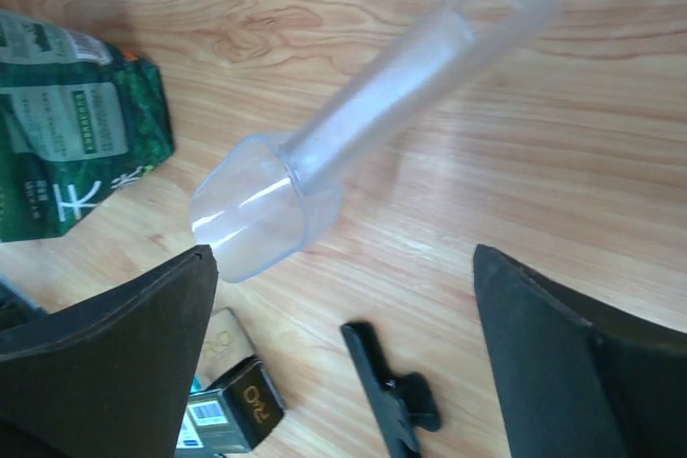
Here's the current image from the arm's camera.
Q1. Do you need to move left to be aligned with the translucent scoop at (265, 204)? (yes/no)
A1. yes

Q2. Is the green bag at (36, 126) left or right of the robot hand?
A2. left

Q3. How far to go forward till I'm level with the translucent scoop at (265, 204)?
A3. 4.3 centimetres

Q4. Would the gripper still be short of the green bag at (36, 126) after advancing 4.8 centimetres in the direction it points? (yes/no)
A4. yes

